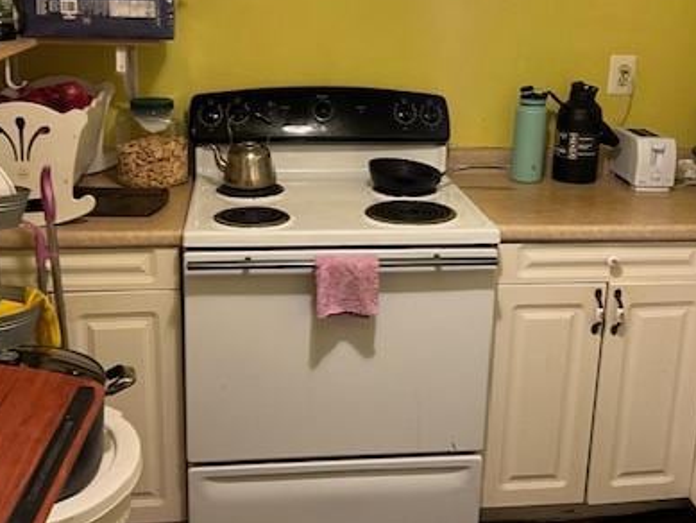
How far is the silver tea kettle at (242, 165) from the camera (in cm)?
235.7
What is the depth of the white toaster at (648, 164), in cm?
247.7
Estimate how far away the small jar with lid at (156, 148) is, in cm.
238.7
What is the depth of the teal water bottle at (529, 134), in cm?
255.3
